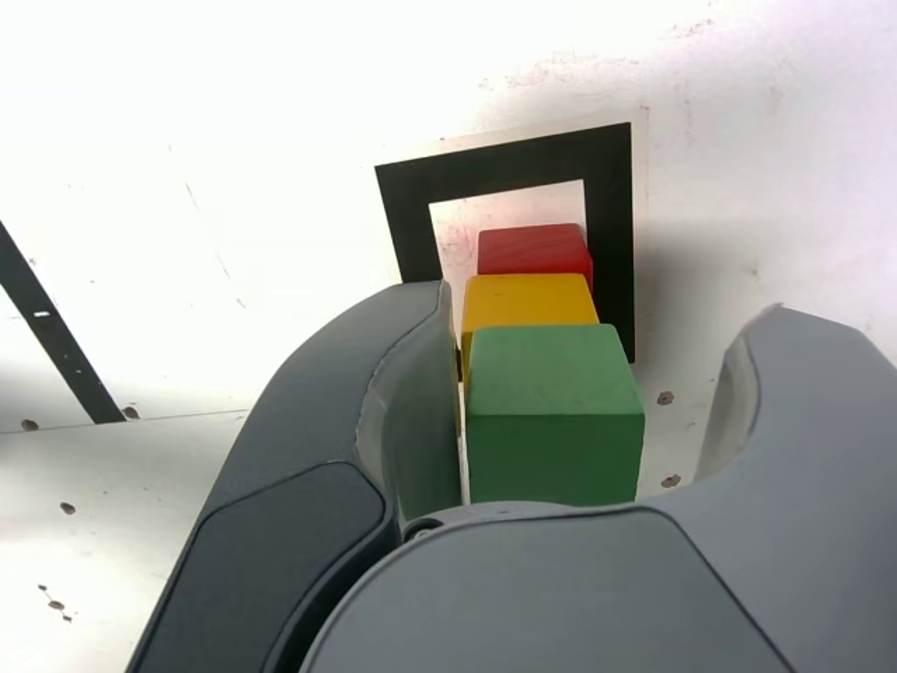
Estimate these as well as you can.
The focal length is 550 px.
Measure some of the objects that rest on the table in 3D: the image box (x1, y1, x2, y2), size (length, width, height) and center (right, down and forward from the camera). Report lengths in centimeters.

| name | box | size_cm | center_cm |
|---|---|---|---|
| red cube | [477, 224, 593, 293] | [3.9, 0.8, 4.1] | [3.0, -3.4, 20.5] |

